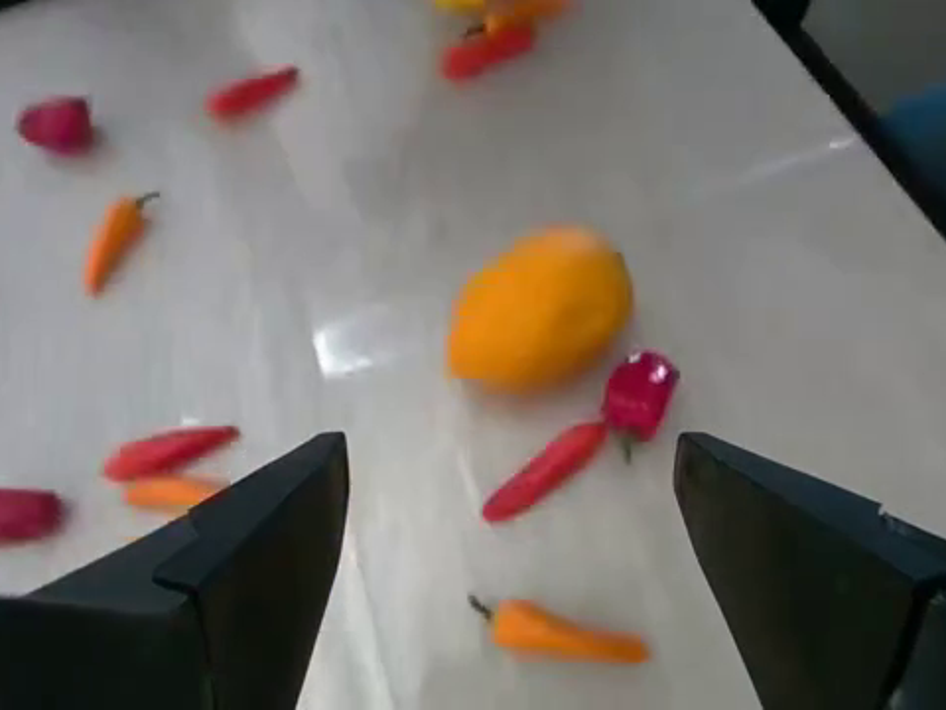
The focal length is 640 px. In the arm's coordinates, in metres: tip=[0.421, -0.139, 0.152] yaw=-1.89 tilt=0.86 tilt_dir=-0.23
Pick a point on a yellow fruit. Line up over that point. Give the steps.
Yellow fruit: at (544, 302)
Spot straight below the gripper: (527, 603)
Offset right in the picture ~ 0.013 m
Offset up in the picture ~ 0.098 m
Picture right, in the arm's axes = (cos(yaw), sin(yaw)) = (cos(-1.89), sin(-1.89)) = (-0.314, -0.949)
Picture up, in the arm's axes = (-sin(yaw), cos(yaw)) = (0.949, -0.314)
Move = offset right * picture right + offset up * picture up = 0.013 * (-0.314, -0.949) + 0.098 * (0.949, -0.314) = (0.089, -0.043) m
New position = tip + move = (0.421, -0.139) + (0.089, -0.043) = (0.510, -0.182) m
Distance to move = sqrt(0.089**2 + (-0.043)**2) = 0.099 m
Already lined up (within 0.02 m)? 0.099 >= 0.02, so no
